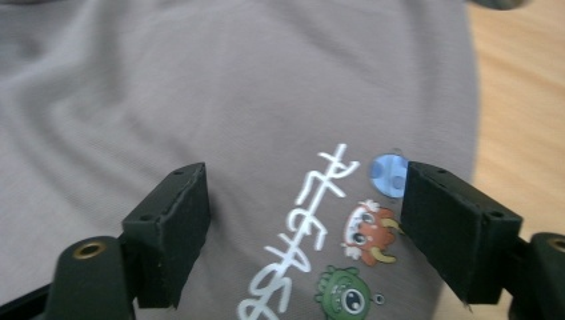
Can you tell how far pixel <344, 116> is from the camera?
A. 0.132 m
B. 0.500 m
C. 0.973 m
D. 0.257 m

A. 0.132 m

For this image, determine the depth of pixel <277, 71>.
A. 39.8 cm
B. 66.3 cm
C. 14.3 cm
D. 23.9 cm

C. 14.3 cm

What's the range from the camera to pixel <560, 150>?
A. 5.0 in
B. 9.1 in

A. 5.0 in

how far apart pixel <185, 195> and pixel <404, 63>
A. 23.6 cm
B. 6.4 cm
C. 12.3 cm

C. 12.3 cm

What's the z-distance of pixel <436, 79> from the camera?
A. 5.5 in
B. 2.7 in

A. 5.5 in

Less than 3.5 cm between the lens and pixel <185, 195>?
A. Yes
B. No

B. No

